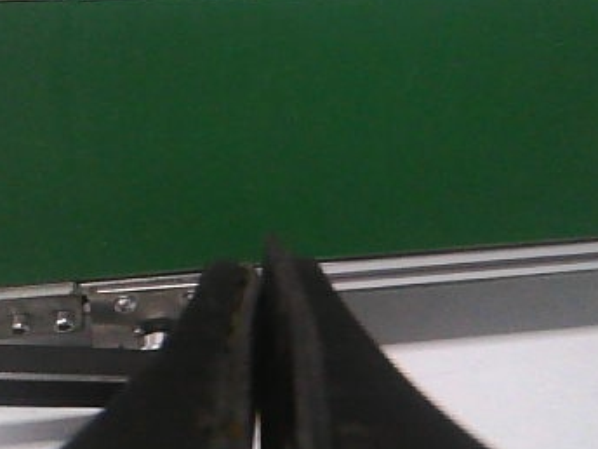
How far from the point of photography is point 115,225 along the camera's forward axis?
12.34 inches

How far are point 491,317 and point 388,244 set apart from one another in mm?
83

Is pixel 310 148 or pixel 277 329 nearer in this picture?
pixel 277 329

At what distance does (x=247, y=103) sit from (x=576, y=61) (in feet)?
0.50

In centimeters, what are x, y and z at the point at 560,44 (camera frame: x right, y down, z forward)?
(12.0, -8.3, 39.1)

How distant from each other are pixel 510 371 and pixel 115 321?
0.17 metres

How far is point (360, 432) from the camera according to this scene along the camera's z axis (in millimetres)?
76

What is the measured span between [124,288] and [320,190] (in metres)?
0.08

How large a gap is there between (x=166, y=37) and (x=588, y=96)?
0.612 feet

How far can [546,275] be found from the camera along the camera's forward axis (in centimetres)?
34.1

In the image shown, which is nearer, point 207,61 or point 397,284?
point 397,284

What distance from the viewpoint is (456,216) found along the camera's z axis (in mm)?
332

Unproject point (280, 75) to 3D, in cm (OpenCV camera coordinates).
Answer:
(-0.8, -6.4, 36.4)

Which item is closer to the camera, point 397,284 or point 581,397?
point 397,284

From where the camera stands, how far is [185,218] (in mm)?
319

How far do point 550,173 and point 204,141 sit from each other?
0.14 m

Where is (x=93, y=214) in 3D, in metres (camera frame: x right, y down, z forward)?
(-0.076, -0.003, 0.315)

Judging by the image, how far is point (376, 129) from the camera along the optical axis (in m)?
0.35

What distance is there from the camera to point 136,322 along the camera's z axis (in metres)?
0.32

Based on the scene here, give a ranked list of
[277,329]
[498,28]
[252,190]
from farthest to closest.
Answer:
[498,28] → [252,190] → [277,329]

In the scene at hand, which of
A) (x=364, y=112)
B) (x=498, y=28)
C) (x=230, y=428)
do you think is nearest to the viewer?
(x=230, y=428)

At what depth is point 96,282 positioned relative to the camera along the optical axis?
29.9cm

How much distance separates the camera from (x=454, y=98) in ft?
1.20
